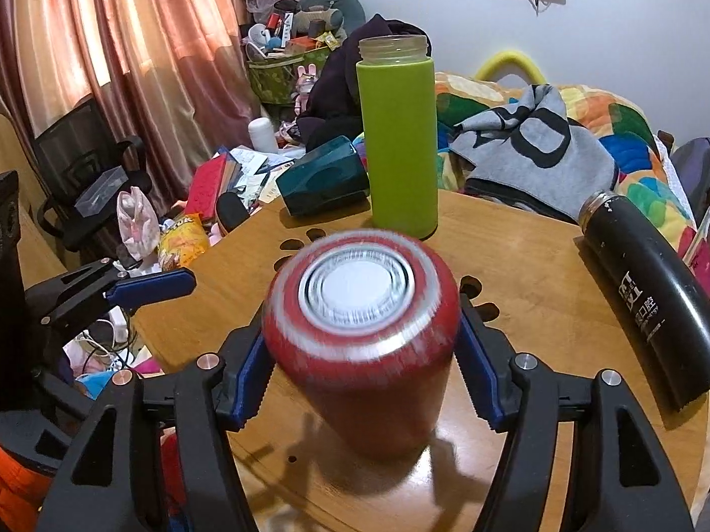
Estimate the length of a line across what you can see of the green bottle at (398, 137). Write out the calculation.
True size: about 5.8 cm
Endpoints: (365, 139), (436, 135)
Size in the image = sqrt((436 - 365)^2 + (139 - 135)^2) = 71 px
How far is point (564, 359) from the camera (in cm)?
16.9
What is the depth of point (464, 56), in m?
1.494
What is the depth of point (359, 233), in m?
0.099
